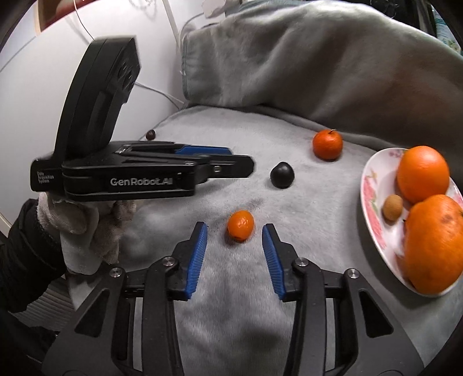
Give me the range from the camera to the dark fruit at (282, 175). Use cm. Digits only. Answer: 18.4
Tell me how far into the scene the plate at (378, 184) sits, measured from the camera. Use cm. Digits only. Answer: 14.0
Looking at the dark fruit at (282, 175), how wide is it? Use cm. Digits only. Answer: 2.8
